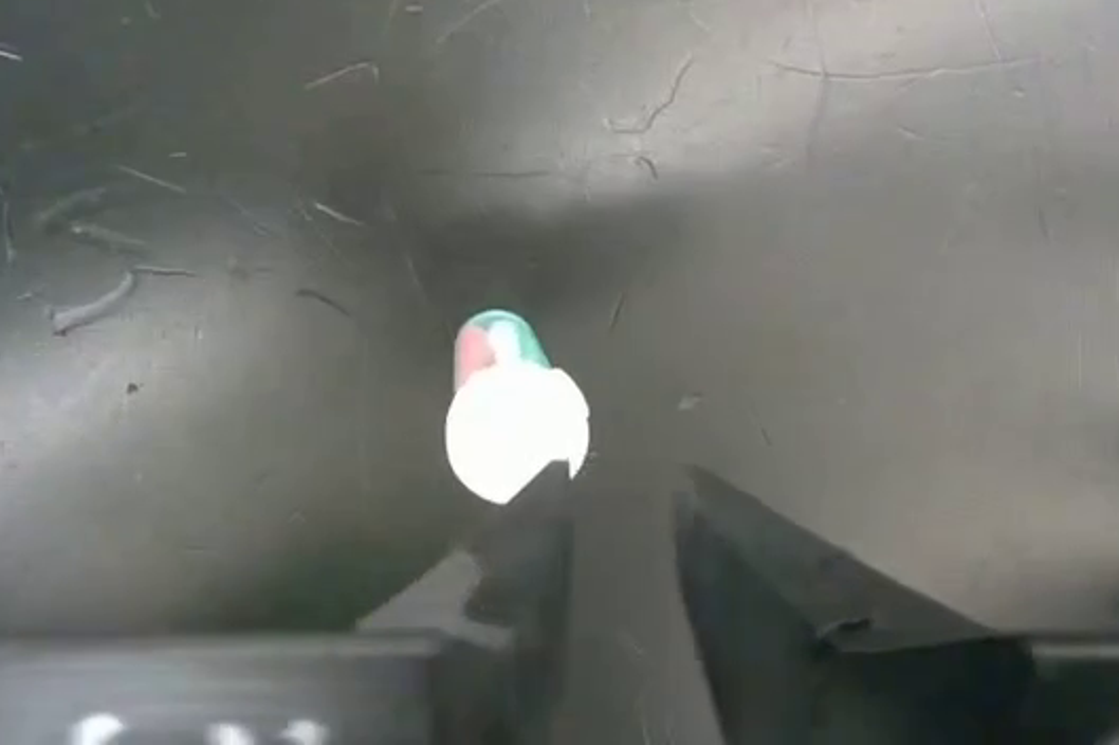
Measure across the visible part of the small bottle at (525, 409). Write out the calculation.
True span ≈ 2.5 cm
Opposite edges: (452, 401), (587, 417)
Apparent span = sqrt((587 - 452)^2 + (417 - 401)^2) = 136 px
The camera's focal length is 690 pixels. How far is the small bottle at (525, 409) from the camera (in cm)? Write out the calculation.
Distance = focal length * true span / apparent span = 690 * 2.5 / 136 = 12.7 cm
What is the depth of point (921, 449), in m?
0.221
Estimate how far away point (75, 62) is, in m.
0.152
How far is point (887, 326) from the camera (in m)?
0.204
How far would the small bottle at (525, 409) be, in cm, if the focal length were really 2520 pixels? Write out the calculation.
Distance = focal length * true span / apparent span = 2520 * 2.5 / 136 = 46.3 cm
